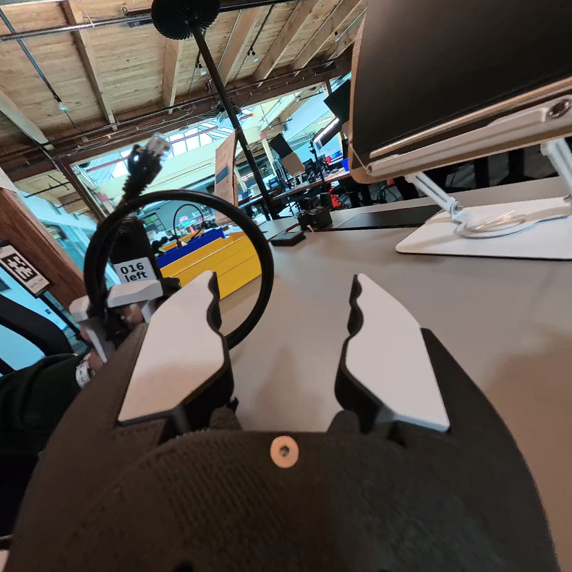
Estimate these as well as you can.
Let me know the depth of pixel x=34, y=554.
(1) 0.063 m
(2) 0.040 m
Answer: 2
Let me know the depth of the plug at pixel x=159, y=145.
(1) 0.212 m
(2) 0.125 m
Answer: 2
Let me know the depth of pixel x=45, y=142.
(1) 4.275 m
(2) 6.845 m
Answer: 1
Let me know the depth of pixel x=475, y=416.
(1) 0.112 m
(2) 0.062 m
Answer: 2
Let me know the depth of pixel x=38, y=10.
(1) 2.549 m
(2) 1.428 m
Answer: 1
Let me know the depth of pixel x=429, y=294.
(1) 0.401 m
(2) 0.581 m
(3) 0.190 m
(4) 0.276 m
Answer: 4
